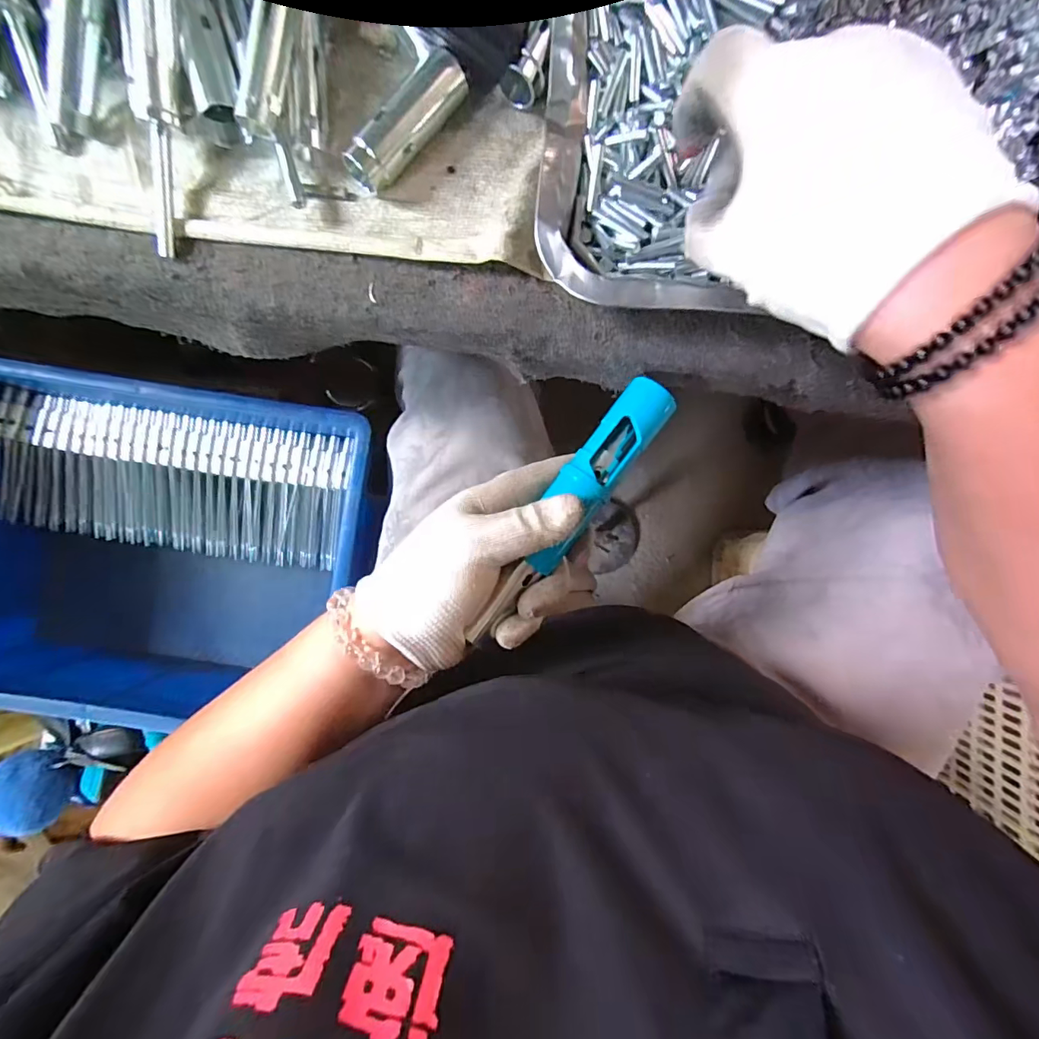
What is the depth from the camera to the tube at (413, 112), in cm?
24.2
